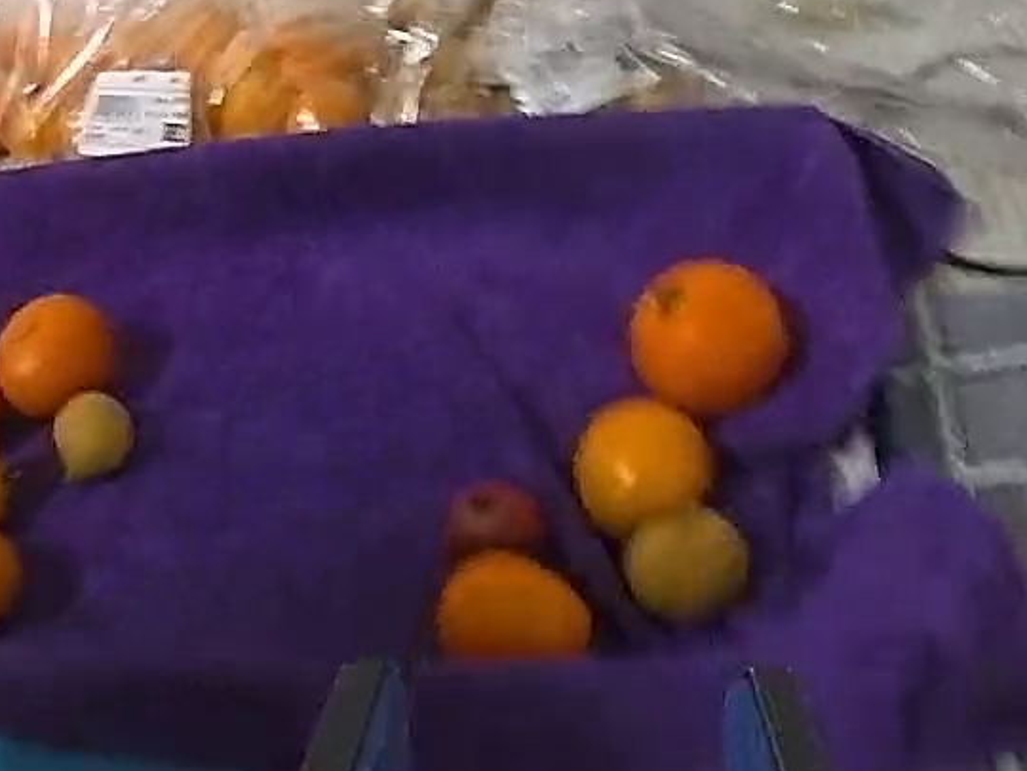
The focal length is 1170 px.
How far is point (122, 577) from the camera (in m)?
0.31
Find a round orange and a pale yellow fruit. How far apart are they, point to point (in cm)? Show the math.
Round orange: at (704, 332), depth: about 30.8 cm
Pale yellow fruit: at (90, 434), depth: about 33.1 cm
Offset across the image: about 18.1 cm
Depth offset = 33.1 - 30.8 = 2.3 cm
Total distance = sqrt(offset across the image^2 + depth offset^2) = sqrt(18.1^2 + 2.3^2) = 18.2 cm
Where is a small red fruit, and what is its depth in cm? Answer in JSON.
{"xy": [493, 513], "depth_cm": 29.2}
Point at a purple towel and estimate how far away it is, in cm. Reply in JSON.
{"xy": [366, 322], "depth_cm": 37.1}
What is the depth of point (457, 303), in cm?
37.2
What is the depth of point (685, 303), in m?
0.31
